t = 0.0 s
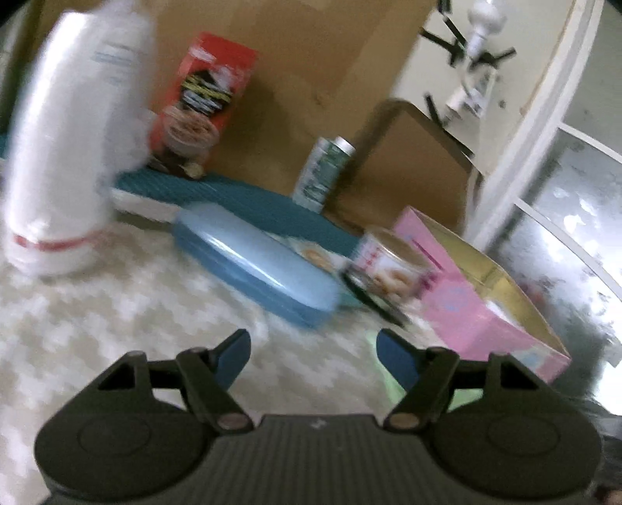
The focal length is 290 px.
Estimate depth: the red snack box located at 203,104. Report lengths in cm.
29.4 cm
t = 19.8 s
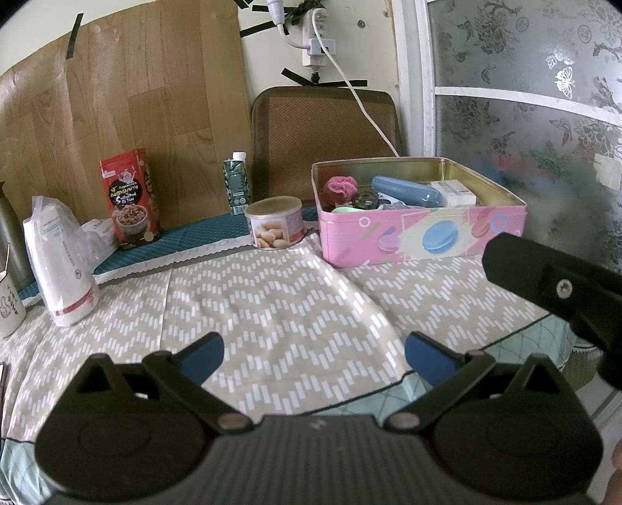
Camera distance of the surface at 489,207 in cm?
32.4 cm
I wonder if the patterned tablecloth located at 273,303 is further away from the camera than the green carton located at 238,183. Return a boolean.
false
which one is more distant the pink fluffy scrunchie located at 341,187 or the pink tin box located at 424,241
the pink fluffy scrunchie
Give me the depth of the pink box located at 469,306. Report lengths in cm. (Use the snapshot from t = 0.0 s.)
28.2 cm
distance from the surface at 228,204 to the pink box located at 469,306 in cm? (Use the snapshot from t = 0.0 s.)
30.2 cm
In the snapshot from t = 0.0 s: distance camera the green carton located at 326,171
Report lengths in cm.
45.7 cm
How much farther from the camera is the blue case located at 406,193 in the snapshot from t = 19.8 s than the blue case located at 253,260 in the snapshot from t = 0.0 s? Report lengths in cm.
28.3 cm
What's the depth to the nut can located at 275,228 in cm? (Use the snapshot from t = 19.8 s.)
39.9 cm
